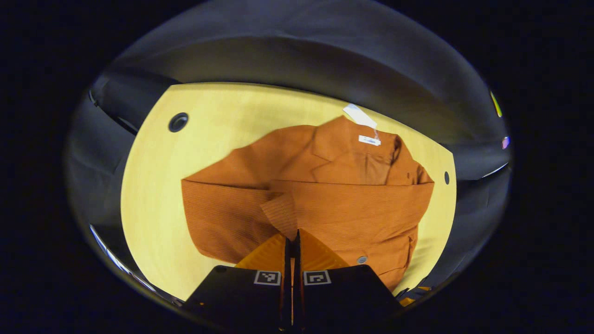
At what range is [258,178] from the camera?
24.6 cm

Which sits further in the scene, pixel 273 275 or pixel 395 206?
pixel 395 206

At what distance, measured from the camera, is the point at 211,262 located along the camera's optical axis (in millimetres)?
202

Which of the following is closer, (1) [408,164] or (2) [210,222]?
(2) [210,222]

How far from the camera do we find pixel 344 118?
28.2cm

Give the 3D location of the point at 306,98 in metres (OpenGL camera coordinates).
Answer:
(0.024, 0.186, -0.297)

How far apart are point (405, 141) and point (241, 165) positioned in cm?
42.5

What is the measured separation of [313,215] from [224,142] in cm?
22.3

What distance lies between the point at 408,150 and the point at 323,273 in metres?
0.383

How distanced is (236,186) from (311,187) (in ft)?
0.415

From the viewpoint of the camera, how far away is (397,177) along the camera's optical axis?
0.281m

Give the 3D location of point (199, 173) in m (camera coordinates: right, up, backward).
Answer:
(-0.178, -0.005, -0.235)

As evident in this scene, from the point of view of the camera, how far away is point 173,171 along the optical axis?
229mm

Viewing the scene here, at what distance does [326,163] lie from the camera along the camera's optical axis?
26.5cm

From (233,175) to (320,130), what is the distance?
0.186 meters

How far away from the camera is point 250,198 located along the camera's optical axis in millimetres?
230

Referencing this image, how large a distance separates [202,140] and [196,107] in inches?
4.11

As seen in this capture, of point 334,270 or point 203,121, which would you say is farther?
point 203,121

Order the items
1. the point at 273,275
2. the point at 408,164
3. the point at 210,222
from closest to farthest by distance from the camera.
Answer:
the point at 273,275, the point at 210,222, the point at 408,164

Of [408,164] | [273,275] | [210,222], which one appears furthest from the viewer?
[408,164]

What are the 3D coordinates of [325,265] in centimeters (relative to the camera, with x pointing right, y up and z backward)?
(2.0, -7.1, -7.9)

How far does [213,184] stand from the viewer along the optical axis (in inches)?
9.14

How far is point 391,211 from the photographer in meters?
0.255
